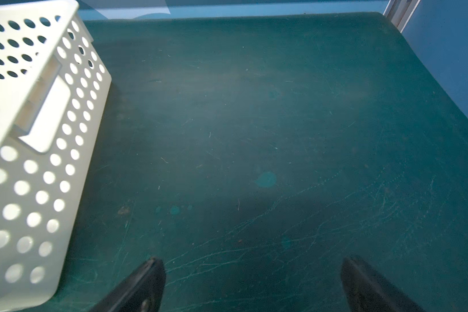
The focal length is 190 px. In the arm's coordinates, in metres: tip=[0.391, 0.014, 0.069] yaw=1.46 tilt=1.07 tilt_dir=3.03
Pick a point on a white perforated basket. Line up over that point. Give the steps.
White perforated basket: pixel (42, 77)
Where the gripper would land: (249, 285)
Offset right in the picture ≈ -0.158 m
Offset up in the picture ≈ 0.119 m
Picture right, in the arm's axes = (cos(yaw), sin(yaw)) = (cos(1.46), sin(1.46)) = (0.111, 0.994)
Picture up, in the arm's axes = (-sin(yaw), cos(yaw)) = (-0.994, 0.111)
Move = offset right * picture right + offset up * picture up = -0.158 * (0.111, 0.994) + 0.119 * (-0.994, 0.111) = (-0.136, -0.144) m
Goal = tip + move = (0.391, 0.014) + (-0.136, -0.144) = (0.255, -0.130) m
Distance to move = sqrt((-0.136)^2 + (-0.144)^2) = 0.198 m
Lined up already (within 0.02 m)? 0.198 >= 0.02, so no
